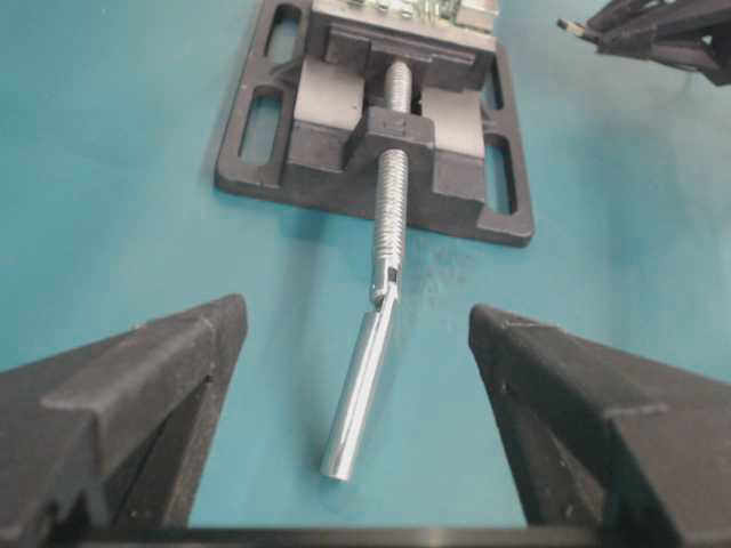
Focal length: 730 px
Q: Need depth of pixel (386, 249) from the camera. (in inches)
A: The depth is 11.3 inches.
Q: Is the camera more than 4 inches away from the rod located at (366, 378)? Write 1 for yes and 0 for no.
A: 1
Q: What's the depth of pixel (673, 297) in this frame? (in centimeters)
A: Roughly 37.6 centimeters from the viewpoint.
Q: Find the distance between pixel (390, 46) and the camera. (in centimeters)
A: That's 38.5 centimeters.
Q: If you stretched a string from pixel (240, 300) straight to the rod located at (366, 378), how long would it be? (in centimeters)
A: My estimate is 11.6 centimeters.
